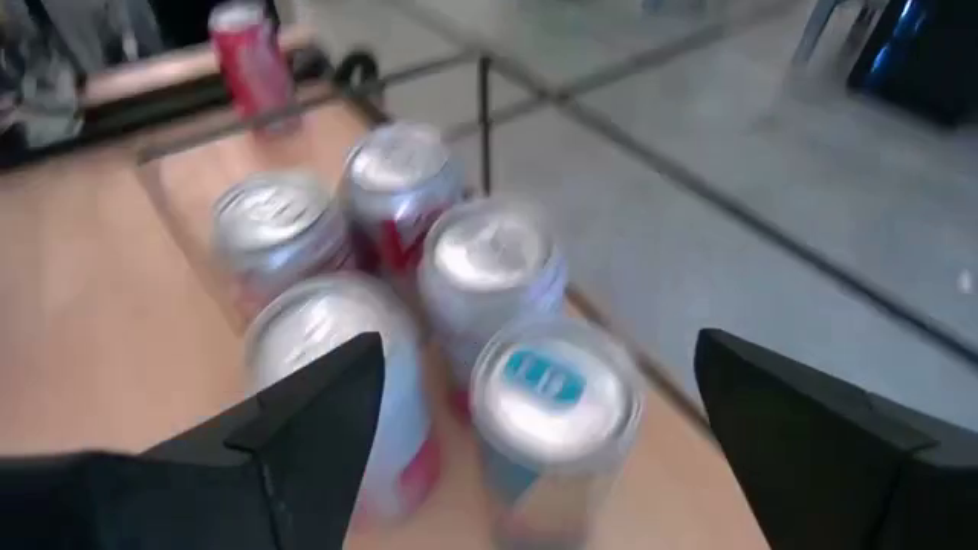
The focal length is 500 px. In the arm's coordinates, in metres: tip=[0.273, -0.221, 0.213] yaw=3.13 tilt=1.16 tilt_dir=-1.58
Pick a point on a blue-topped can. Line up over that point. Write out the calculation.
Blue-topped can: at (552, 401)
Going straight down, the gripper lands at: (526, 448)
Error right in the image ≈ 0.008 m
Error up in the image ≈ 0.013 m
Image right, in the arm's axes = (cos(yaw), sin(yaw)) = (cos(3.13), sin(3.13)) = (-1.000, 0.012)
Image up, in the arm's axes = (-sin(yaw), cos(yaw)) = (-0.012, -1.000)
Move = error right · image right + error up · image up = 0.008 · (-1.000, 0.012) + 0.013 · (-0.012, -1.000) = (-0.008, -0.013) m
New position = tip + move = (0.273, -0.221) + (-0.008, -0.013) = (0.265, -0.234) m
Distance to move = √((-0.008)² + (-0.013)²) = 0.015 m
Already lined up (within 0.02 m)? 0.015 < 0.02, so yes
